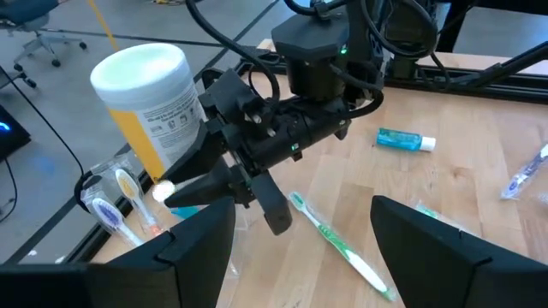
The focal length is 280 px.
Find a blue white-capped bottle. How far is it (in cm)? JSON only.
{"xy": [409, 141], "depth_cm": 45.3}
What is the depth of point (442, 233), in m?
0.07
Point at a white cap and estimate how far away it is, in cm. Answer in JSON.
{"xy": [429, 141], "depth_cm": 44.9}
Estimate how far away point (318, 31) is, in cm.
22.8
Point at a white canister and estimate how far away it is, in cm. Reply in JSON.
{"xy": [141, 78], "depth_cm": 28.8}
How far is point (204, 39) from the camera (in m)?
2.85
